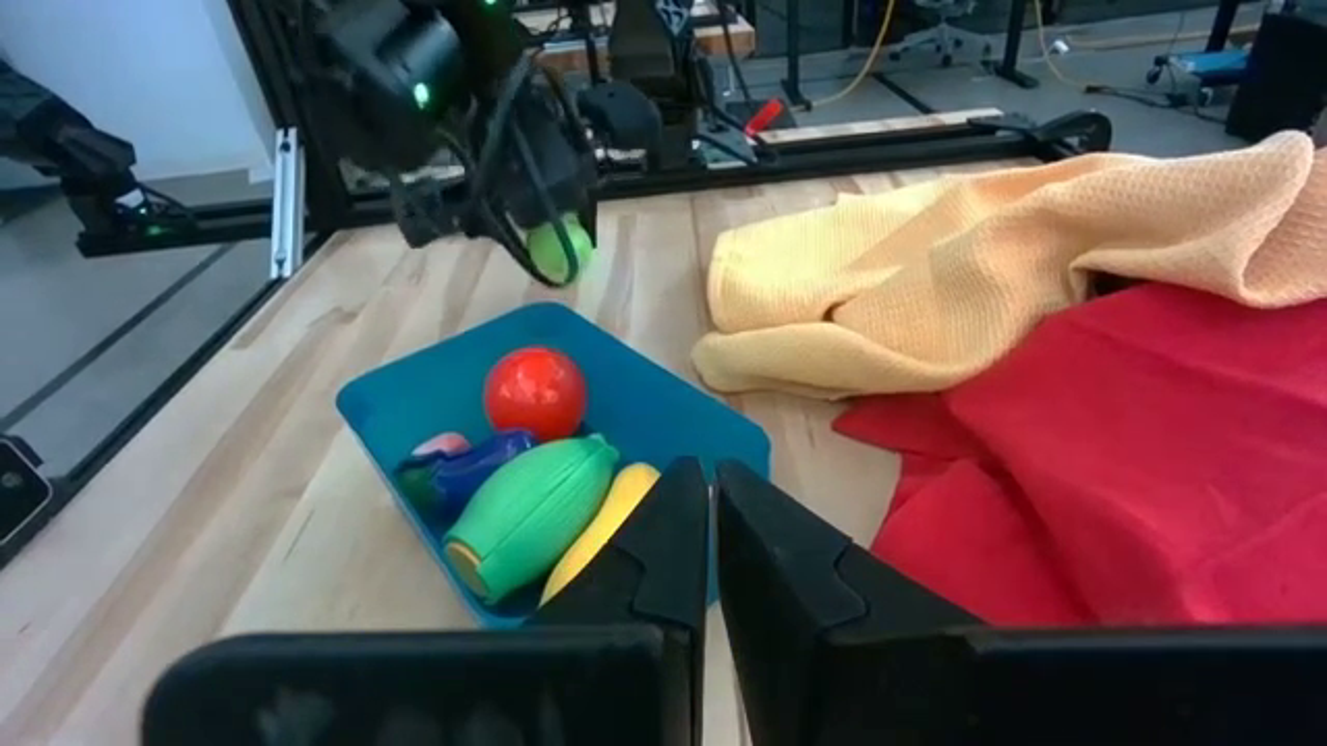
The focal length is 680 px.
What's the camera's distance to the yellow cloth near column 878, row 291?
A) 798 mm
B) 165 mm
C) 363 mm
C)
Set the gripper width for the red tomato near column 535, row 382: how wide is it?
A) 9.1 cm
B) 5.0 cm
B)
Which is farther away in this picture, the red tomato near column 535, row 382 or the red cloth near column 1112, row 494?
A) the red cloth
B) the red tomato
B)
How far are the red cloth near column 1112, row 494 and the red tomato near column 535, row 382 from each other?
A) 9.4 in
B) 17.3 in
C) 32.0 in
A)
